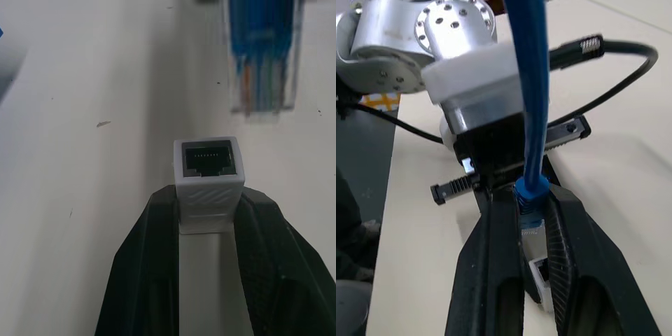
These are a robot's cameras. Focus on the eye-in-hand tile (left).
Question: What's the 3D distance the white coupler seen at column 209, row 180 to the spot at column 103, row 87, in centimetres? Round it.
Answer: 10 centimetres

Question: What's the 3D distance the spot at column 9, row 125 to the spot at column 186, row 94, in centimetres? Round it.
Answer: 9 centimetres

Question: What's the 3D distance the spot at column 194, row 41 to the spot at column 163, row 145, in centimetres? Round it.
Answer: 8 centimetres

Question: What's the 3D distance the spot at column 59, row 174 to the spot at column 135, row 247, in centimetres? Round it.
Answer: 7 centimetres

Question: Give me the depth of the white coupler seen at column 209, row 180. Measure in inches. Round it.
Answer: 3 inches

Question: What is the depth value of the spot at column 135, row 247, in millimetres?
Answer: 68 millimetres

